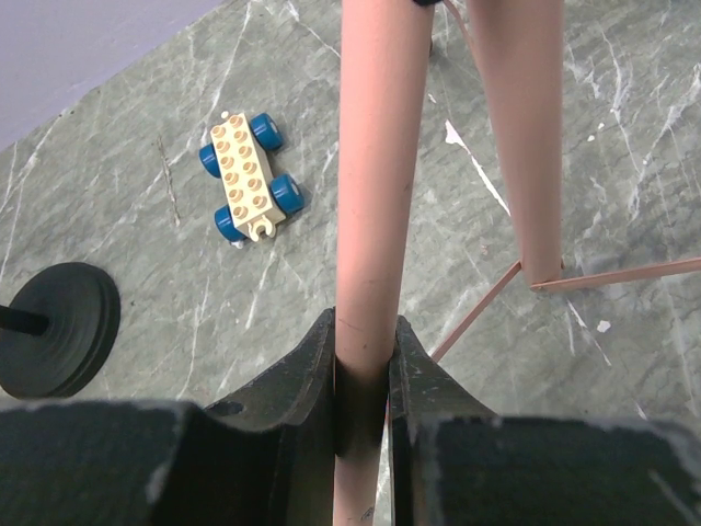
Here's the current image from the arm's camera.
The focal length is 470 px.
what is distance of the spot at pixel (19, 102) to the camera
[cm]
50.9 cm
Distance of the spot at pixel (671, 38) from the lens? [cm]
29.0 cm
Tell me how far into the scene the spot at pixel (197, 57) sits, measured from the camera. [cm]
46.9 cm
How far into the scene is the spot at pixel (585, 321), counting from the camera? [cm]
25.4 cm
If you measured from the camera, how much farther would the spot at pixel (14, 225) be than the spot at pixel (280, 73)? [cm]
6.8 cm
